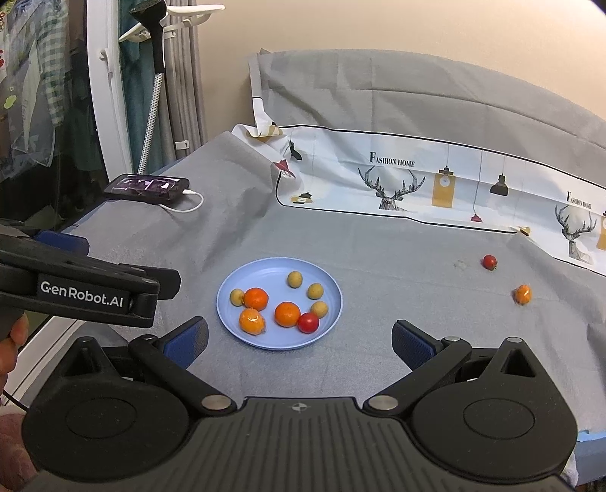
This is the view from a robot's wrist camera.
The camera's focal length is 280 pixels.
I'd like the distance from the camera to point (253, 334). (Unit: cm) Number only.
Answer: 39.6
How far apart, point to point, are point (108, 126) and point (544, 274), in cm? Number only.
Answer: 151.8
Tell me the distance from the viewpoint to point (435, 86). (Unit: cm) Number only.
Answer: 59.1
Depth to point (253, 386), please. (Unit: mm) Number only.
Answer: 342
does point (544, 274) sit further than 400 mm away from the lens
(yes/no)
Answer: yes
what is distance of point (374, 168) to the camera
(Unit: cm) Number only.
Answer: 74.0
